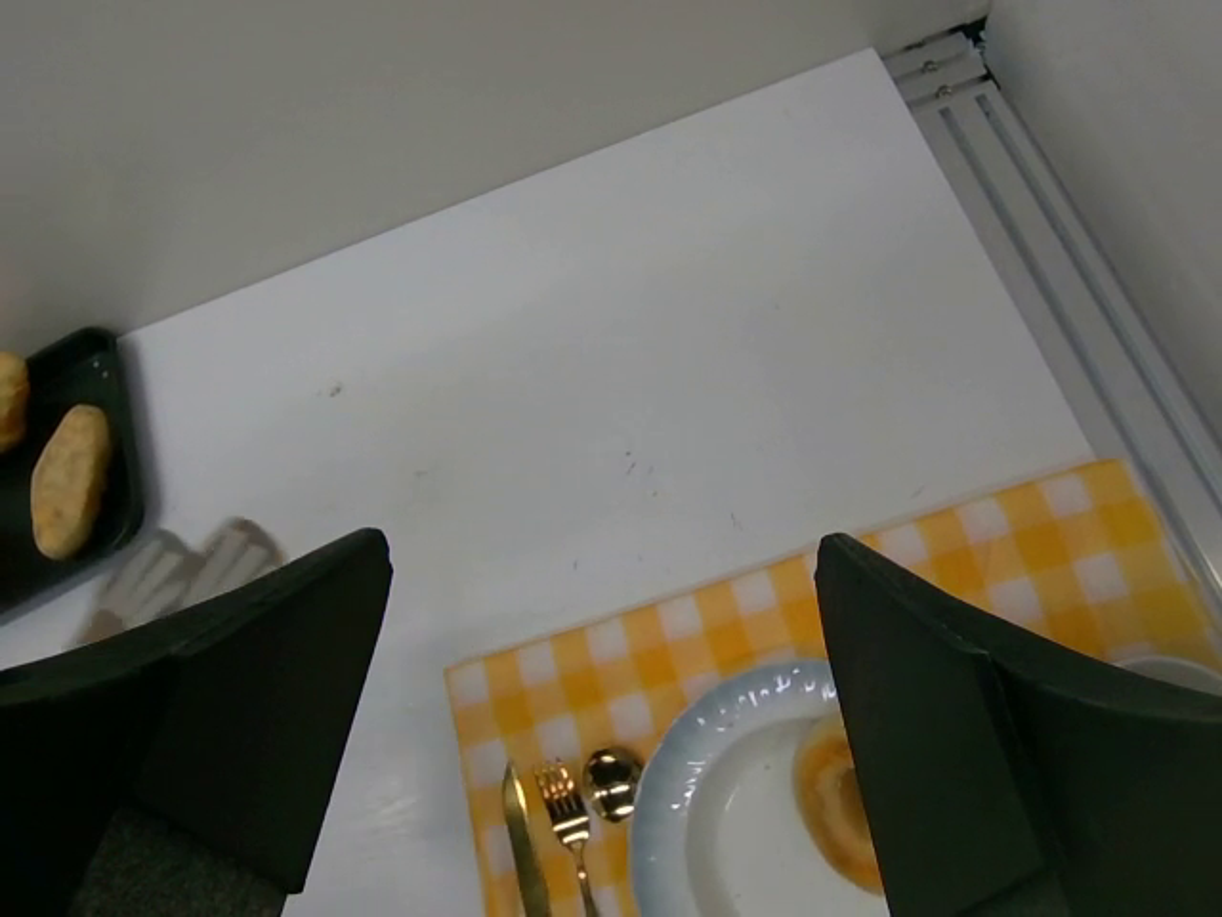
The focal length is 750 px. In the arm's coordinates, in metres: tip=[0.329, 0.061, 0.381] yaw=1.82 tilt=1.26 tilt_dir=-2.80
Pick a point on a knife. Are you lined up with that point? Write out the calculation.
Knife: pixel (531, 887)
Where the gripper would land, going straight down: (766, 682)
Error right in the image ~ -0.154 m
Error up in the image ~ -0.118 m
Image right, in the arm's axes = (cos(yaw), sin(yaw)) = (cos(1.82), sin(1.82)) = (-0.247, 0.969)
Image up, in the arm's axes = (-sin(yaw), cos(yaw)) = (-0.969, -0.247)
Move = error right * image right + error up * image up = -0.154 * (-0.247, 0.969) + (-0.118) * (-0.969, -0.247) = (0.152, -0.120) m
Goal = tip + move = (0.329, 0.061) + (0.152, -0.120) = (0.481, -0.059) m
Distance to move = sqrt(0.152**2 + (-0.120)**2) = 0.194 m
Lined up (within 0.02 m)? 0.194 >= 0.02, so no
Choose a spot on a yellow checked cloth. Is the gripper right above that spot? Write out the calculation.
Yellow checked cloth: pixel (1066, 554)
Where the gripper would land, going straight down: (766, 682)
Error right in the image ~ 0.180 m
Error up in the image ~ 0.072 m
Image right, in the arm's axes = (cos(yaw), sin(yaw)) = (cos(1.82), sin(1.82)) = (-0.247, 0.969)
Image up, in the arm's axes = (-sin(yaw), cos(yaw)) = (-0.969, -0.247)
Move = error right * image right + error up * image up = 0.180 * (-0.247, 0.969) + 0.072 * (-0.969, -0.247) = (-0.114, 0.157) m
Goal = tip + move = (0.329, 0.061) + (-0.114, 0.157) = (0.215, 0.218) m
Distance to move = sqrt((-0.114)**2 + 0.157**2) = 0.194 m
Lined up (within 0.02 m)? 0.194 >= 0.02, so no
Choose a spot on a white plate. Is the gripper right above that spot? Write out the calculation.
White plate: pixel (718, 841)
Where the gripper would land, going straight down: (766, 682)
Error right in the image ~ -0.036 m
Error up in the image ~ -0.088 m
Image right, in the arm's axes = (cos(yaw), sin(yaw)) = (cos(1.82), sin(1.82)) = (-0.247, 0.969)
Image up, in the arm's axes = (-sin(yaw), cos(yaw)) = (-0.969, -0.247)
Move = error right * image right + error up * image up = -0.036 * (-0.247, 0.969) + (-0.088) * (-0.969, -0.247) = (0.094, -0.013) m
Goal = tip + move = (0.329, 0.061) + (0.094, -0.013) = (0.423, 0.048) m
Distance to move = sqrt(0.094**2 + (-0.013)**2) = 0.095 m
Lined up (within 0.02 m)? 0.095 >= 0.02, so no
